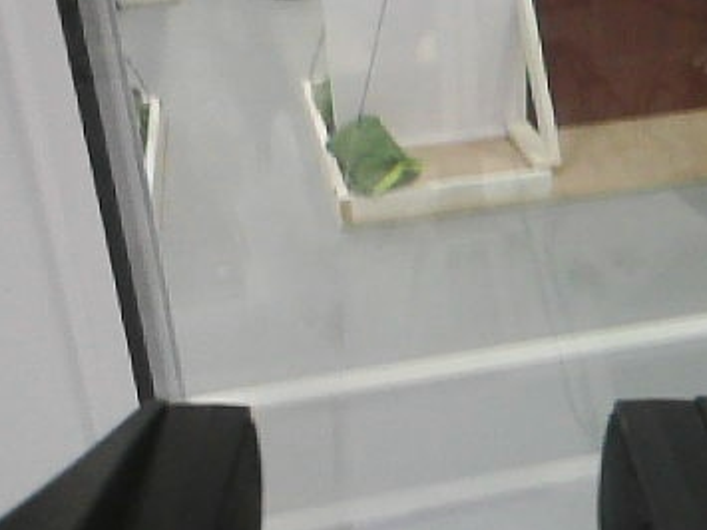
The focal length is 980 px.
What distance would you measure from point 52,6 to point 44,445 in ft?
0.51

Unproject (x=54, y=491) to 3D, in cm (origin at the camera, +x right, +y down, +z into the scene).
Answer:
(-2.7, 2.1, 9.6)

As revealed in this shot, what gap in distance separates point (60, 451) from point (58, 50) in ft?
0.48

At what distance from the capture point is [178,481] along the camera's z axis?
100mm

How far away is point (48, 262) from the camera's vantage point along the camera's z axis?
0.34 metres

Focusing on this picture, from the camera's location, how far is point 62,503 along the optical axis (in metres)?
0.09

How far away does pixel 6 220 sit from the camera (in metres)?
0.33

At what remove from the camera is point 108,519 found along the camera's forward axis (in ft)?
0.30

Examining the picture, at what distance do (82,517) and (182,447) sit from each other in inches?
0.68

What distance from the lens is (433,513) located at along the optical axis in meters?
0.42

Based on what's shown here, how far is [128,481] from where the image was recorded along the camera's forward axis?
0.10 meters

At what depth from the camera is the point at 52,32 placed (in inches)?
12.43

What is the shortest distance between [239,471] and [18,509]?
0.02 metres

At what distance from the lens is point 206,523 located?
0.09 metres

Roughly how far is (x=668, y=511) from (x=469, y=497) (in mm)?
334

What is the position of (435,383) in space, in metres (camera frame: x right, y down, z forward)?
(0.033, 0.047, 0.395)

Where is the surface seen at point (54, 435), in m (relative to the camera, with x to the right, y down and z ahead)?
(-0.105, 0.060, 0.365)

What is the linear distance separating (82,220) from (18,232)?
20 mm
